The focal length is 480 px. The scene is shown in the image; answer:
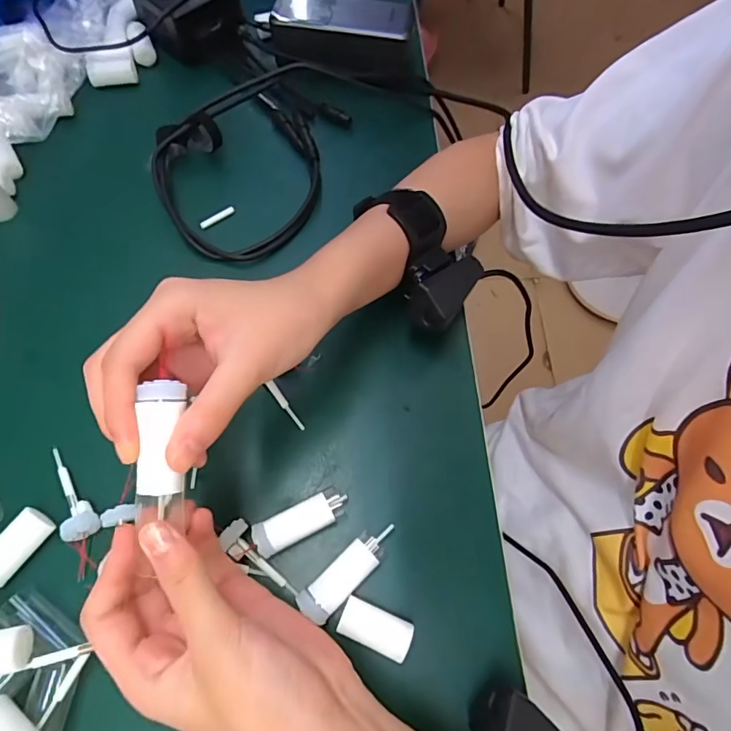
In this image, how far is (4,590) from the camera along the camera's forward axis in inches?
10.93

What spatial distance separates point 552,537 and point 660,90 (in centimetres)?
33.7

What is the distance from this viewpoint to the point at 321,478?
0.316 metres

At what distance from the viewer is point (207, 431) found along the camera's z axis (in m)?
0.212

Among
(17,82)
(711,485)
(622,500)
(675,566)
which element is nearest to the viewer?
(711,485)

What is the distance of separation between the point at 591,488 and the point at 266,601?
29.1cm

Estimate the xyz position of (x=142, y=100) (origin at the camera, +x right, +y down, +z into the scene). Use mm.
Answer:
(-221, -263, 475)

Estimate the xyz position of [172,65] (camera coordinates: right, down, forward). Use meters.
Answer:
(-0.193, -0.301, 0.480)

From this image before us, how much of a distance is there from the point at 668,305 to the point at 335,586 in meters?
0.257

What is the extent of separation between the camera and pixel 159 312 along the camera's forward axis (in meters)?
0.218

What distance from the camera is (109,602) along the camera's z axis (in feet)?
0.683

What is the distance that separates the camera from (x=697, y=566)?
286 millimetres

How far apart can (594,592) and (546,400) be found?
0.183m

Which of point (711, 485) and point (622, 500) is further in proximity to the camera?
point (622, 500)

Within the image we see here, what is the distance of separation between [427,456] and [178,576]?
0.574 ft

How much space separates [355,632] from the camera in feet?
0.883

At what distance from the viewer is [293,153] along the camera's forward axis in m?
0.441

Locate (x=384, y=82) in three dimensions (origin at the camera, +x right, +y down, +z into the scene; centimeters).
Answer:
(1.8, -26.7, 45.1)

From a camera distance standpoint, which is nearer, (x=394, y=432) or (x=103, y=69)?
(x=394, y=432)

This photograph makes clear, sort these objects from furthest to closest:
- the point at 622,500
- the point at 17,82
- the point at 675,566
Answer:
the point at 17,82, the point at 622,500, the point at 675,566

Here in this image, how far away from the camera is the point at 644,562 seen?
0.347 meters

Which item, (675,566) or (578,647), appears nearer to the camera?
(675,566)

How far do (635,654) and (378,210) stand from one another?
1.193ft
